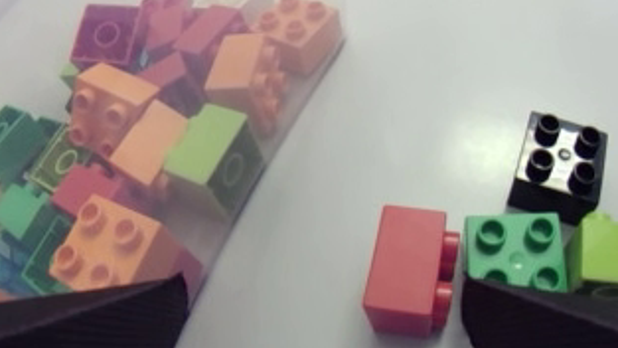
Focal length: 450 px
Operator: Could you estimate how far the spot at x=79, y=271 is from the camera? No need to be exact.
Robot: 10 centimetres
Operator: Could you estimate how far the spot at x=427, y=72 is from the camera? No need to be exact.
Robot: 20 centimetres
Operator: Could you estimate how far the spot at x=309, y=182 is from the camera? No need to be exact.
Robot: 18 centimetres
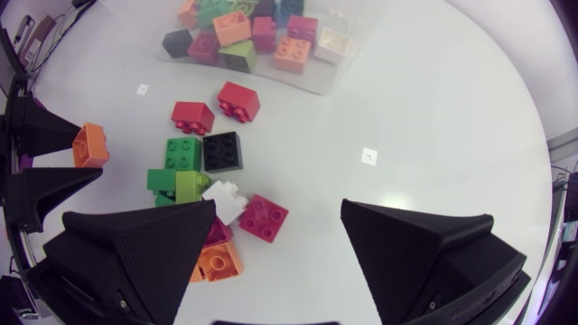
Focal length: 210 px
Operator: Could you estimate how far the black brick at x=222, y=151 is from the camera? No need to be exact.
Robot: 17 centimetres
Operator: Could you estimate how far the spot at x=369, y=97 is from the camera? No need to be exact.
Robot: 20 centimetres
Operator: Could you estimate how far the magenta brick at x=263, y=218 is from the camera? No need to be exact.
Robot: 16 centimetres
